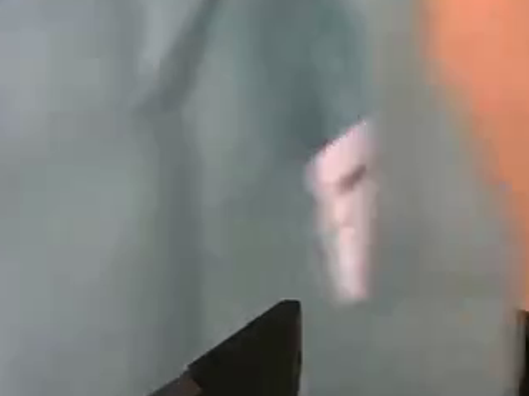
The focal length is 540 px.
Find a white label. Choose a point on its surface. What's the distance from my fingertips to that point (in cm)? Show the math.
Where the fingertips would meet: at (393, 325), depth ≈ 11.0 cm
White label: at (341, 182), depth ≈ 13.8 cm
Ahead = object depth - fingertip depth = 13.8 - 11.0 = 2.8 cm
Right of the fingertips ≈ -1.1 cm
Down from the fingertips ≈ -3.1 cm
Total distance = √(ahead² + right² + down²) = √(2.8² + (-1.1)² + (-3.1)²) = 4.3 cm
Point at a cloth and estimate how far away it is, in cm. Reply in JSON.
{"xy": [90, 84], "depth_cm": 11.6}
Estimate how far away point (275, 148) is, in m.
0.133
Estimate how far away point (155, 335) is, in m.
0.121
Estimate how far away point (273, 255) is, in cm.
13.3
